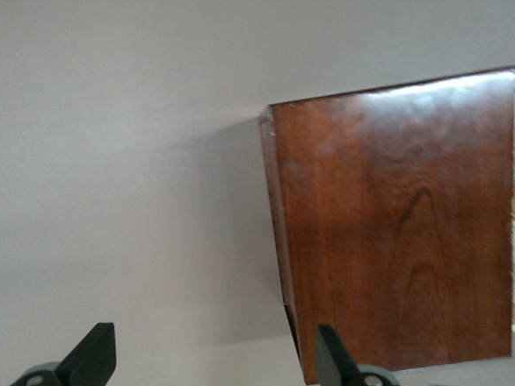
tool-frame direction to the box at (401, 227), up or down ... up
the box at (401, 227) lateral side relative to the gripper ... right
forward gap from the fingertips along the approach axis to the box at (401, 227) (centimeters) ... 22.2
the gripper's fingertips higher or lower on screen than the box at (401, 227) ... lower
